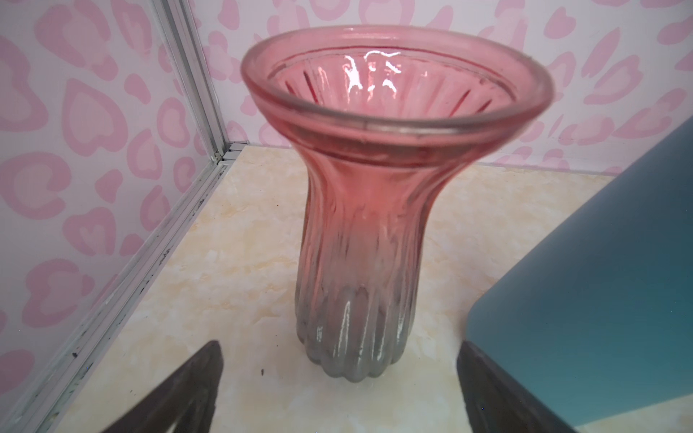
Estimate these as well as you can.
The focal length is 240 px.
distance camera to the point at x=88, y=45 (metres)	0.260
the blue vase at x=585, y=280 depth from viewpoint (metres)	0.124
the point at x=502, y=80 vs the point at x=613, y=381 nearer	point at x=502, y=80
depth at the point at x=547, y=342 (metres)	0.150
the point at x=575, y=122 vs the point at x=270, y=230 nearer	point at x=270, y=230
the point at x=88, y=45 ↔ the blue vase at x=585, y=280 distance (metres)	0.464
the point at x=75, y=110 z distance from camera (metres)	0.254
